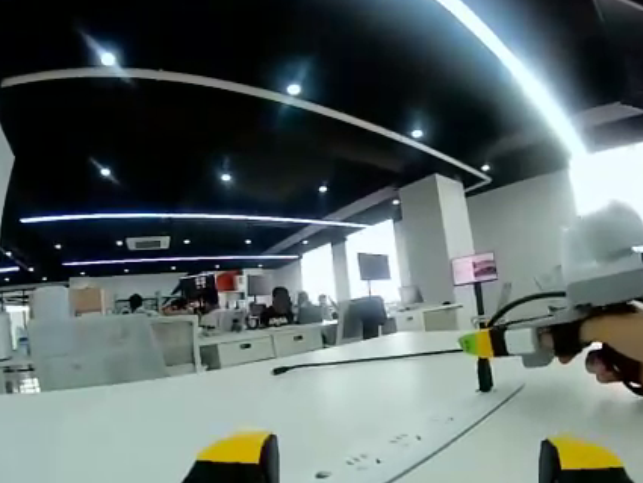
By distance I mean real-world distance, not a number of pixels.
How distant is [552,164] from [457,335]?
4704mm

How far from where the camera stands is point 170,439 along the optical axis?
0.828 feet

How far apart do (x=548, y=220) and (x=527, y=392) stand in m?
4.994

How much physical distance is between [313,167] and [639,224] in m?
4.352

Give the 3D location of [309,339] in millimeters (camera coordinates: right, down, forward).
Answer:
(-106, 718, 2296)

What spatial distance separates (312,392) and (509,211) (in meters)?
5.291

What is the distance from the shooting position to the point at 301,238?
256.30 inches

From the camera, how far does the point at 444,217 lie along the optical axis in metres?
4.056

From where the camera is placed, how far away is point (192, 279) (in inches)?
178.90

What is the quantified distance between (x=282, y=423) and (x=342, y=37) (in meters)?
2.641

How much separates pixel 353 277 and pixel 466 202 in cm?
274.5

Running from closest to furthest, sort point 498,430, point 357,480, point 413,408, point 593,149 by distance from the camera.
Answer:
1. point 357,480
2. point 498,430
3. point 413,408
4. point 593,149

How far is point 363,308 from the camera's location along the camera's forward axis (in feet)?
7.614

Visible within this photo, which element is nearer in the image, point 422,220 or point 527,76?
point 527,76

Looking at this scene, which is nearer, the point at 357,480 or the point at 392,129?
the point at 357,480

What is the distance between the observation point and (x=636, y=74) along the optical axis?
1689 mm

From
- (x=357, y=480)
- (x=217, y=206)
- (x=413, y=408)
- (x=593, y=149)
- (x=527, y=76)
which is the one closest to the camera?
(x=357, y=480)

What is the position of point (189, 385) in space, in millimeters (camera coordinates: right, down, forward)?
(-262, 251, 521)

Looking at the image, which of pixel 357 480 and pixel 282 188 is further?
pixel 282 188

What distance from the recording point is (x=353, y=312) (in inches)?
91.47

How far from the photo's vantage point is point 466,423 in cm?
21.2

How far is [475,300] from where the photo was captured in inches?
152.93

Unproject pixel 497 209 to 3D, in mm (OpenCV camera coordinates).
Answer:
(2933, -616, 4836)
